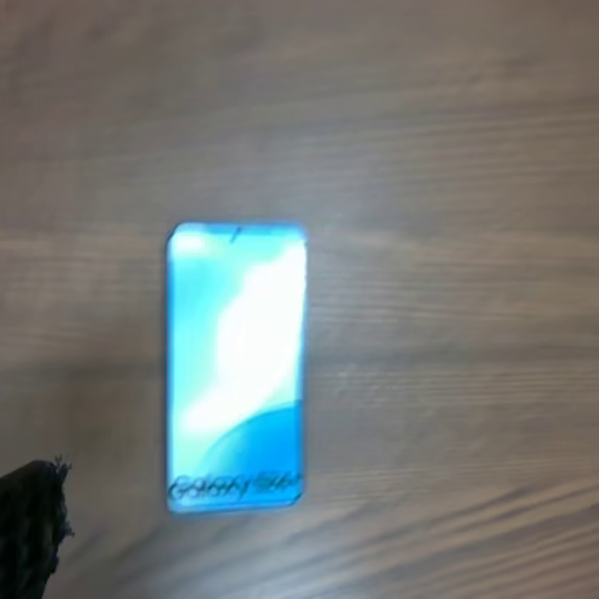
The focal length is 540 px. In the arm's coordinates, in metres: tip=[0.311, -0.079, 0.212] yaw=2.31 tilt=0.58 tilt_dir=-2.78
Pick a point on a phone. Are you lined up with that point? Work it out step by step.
Phone: at (237, 263)
Where the gripper would land: (232, 387)
Offset right in the image ≈ 0.002 m
Offset up in the image ≈ 0.072 m
Image right, in the arm's axes = (cos(yaw), sin(yaw)) = (cos(2.31), sin(2.31)) = (-0.674, 0.739)
Image up, in the arm's axes = (-sin(yaw), cos(yaw)) = (-0.739, -0.674)
Move = offset right * image right + offset up * image up = 0.002 * (-0.674, 0.739) + 0.072 * (-0.739, -0.674) = (-0.055, -0.047) m
New position = tip + move = (0.311, -0.079) + (-0.055, -0.047) = (0.256, -0.126) m
Length of the move = sqrt((-0.055)^2 + (-0.047)^2) = 0.072 m
Lined up (within 0.02 m)? 0.072 >= 0.02, so no
